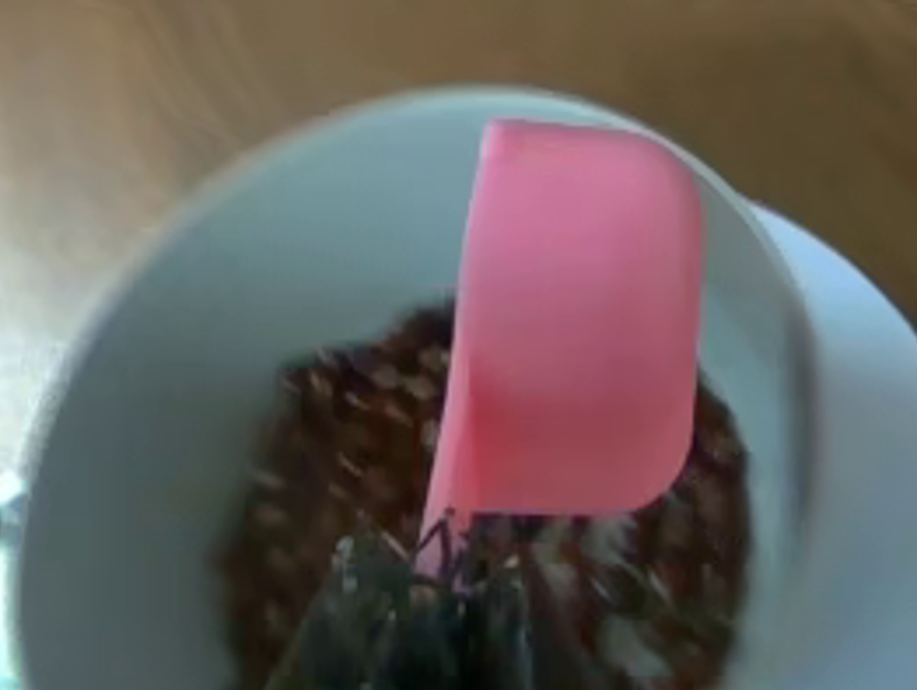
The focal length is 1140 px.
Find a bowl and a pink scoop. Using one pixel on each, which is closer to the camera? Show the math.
Bowl: pixel (309, 243), depth ≈ 20.5 cm
Pink scoop: pixel (565, 429), depth ≈ 10.2 cm
Compare the depths: 10.2 < 20.5
Answer: pink scoop
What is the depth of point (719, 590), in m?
0.17
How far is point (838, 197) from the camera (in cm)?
25.5
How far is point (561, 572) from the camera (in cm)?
17.9
